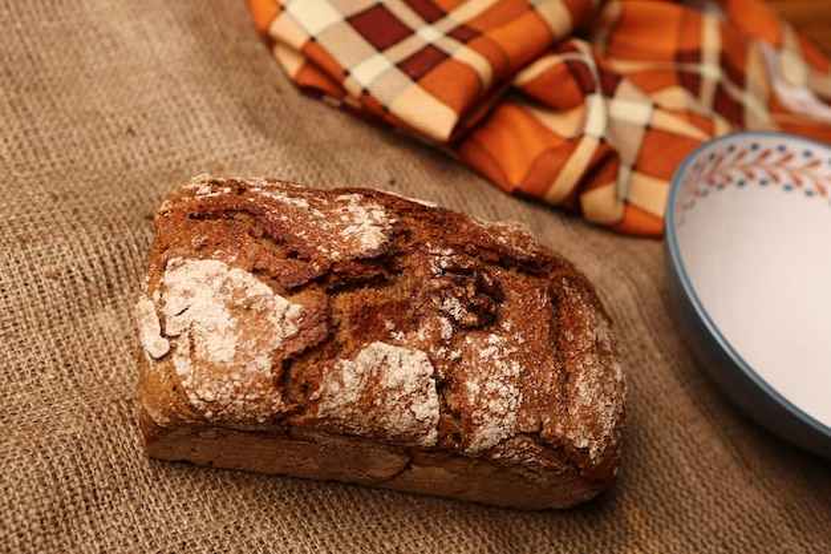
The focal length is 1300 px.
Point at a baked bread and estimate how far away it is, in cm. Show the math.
Position in the image: (376, 348)
Endpoints: (145, 292), (623, 404)
Size in pixels = √((623 − 145)² + (404 − 292)²) = 491 px
Real size ≈ 20.0 cm
Distance = focal length × real size ÷ size in pixels = 1300 × 20.0 ÷ 491 = 53.0 cm
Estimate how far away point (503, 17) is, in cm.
70.2
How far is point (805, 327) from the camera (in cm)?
65.7
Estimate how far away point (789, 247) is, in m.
0.687
